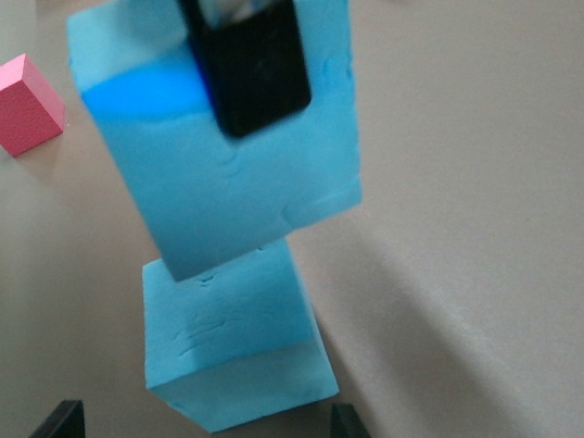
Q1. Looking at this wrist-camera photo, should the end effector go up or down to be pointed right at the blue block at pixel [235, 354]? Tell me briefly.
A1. Up, in the image.

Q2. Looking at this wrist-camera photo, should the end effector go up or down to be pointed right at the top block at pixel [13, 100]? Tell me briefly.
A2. Up, in the image.

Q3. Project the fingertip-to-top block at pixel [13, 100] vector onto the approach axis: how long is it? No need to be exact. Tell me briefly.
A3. Looks like 0.25 m.

